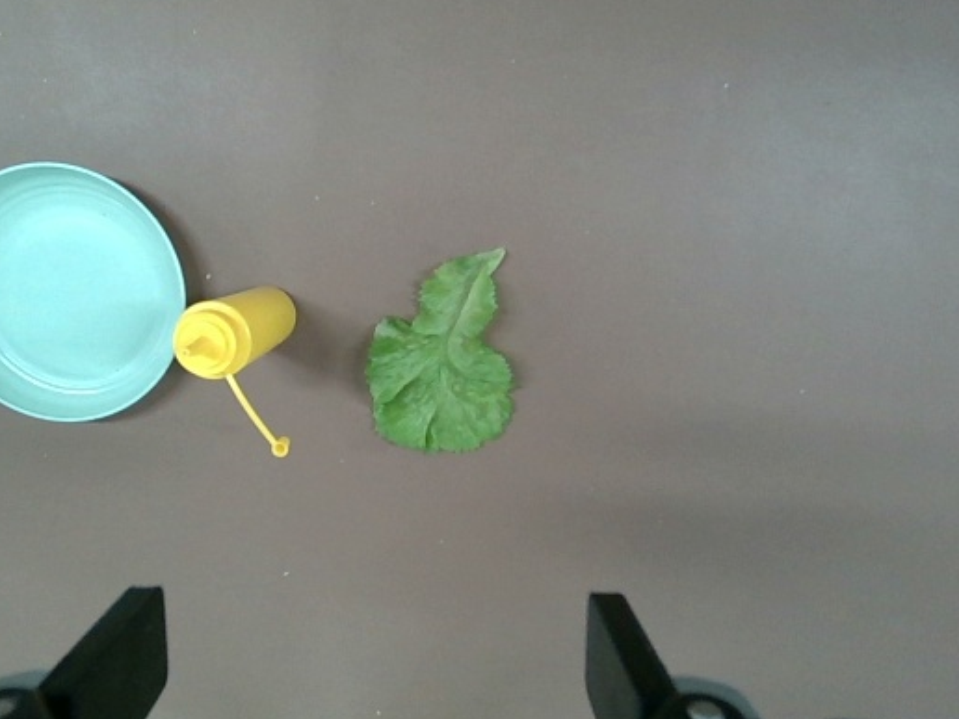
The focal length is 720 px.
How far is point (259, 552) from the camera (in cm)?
60.5
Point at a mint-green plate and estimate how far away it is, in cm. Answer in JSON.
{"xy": [54, 288], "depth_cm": 56.3}
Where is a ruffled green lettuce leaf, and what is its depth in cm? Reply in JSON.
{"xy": [443, 361], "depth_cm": 56.1}
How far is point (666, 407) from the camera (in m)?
0.573
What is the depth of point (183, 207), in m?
0.555
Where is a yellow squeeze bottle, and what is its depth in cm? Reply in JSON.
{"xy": [238, 333], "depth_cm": 42.4}
